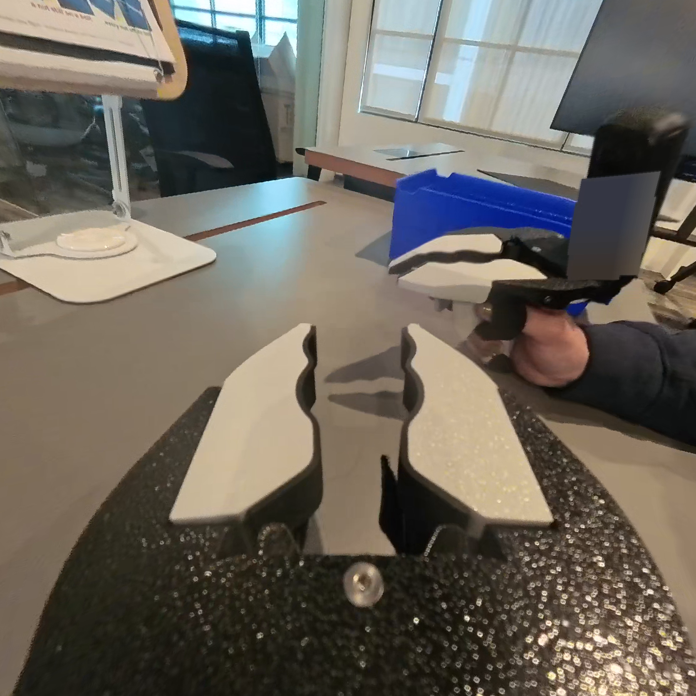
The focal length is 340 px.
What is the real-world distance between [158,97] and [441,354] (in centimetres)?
47.2

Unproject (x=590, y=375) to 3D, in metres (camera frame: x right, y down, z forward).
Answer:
(0.190, 0.022, 0.254)

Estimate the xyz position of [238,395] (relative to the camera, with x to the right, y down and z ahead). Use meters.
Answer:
(-0.029, 0.013, 0.092)

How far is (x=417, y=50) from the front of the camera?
3425 millimetres

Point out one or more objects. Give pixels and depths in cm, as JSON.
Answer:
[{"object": "grey table", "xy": [241, 297], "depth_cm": 35.2}, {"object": "white stand", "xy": [90, 263], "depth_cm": 35.9}, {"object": "blue bin", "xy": [479, 206], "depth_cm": 39.5}]

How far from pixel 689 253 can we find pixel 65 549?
426.2cm

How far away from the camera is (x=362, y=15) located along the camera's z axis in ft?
11.303

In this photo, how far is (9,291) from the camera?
0.311 m

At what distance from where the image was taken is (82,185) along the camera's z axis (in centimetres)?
255.3

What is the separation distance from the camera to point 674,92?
1833 millimetres

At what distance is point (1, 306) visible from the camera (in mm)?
290

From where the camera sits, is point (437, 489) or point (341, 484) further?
point (341, 484)

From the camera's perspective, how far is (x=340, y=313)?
0.352 metres

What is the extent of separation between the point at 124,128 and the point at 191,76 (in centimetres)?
235.8

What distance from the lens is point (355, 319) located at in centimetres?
34.7

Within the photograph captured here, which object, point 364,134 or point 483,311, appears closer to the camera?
point 483,311

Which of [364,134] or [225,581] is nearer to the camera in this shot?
[225,581]

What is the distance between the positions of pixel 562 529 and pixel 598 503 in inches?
0.43
